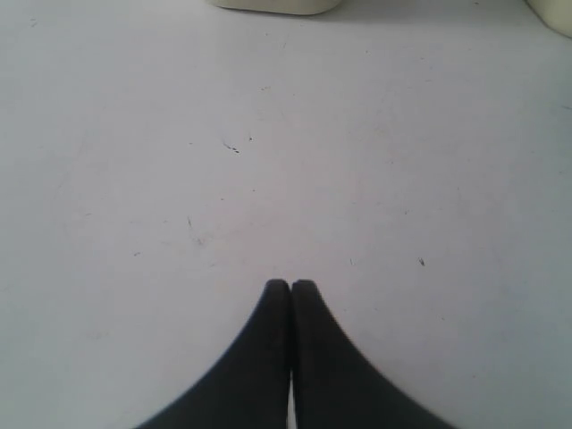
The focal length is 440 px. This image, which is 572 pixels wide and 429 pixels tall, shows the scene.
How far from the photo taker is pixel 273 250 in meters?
0.26

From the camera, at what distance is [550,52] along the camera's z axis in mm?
411

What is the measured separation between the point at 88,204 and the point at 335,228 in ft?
0.51

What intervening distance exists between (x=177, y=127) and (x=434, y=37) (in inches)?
10.45

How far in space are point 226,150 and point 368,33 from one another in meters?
0.21

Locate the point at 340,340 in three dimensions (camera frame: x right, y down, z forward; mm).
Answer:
(11, 28, 86)

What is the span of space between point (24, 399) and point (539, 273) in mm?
271

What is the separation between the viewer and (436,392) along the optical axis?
206mm

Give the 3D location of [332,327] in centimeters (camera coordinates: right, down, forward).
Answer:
(1.0, 2.7, 9.0)

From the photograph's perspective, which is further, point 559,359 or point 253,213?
point 253,213

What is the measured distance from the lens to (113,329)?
22.3cm

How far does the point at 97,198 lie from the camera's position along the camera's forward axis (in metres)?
0.28

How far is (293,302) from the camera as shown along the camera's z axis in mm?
101

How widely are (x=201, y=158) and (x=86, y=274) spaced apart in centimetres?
10.7

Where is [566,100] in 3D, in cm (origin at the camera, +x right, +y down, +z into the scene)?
(23.0, -7.7, 36.2)

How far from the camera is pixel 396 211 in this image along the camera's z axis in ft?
0.92

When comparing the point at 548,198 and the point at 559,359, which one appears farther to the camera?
the point at 548,198

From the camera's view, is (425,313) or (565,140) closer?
(425,313)

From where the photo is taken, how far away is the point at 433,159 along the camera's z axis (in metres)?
0.31

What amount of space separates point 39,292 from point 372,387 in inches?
8.71

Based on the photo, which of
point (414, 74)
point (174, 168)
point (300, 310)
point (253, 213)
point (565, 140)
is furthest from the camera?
point (414, 74)

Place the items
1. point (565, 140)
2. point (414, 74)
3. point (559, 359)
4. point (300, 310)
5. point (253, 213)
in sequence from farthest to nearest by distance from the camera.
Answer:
point (414, 74) → point (565, 140) → point (253, 213) → point (559, 359) → point (300, 310)

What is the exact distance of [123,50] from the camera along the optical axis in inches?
15.79
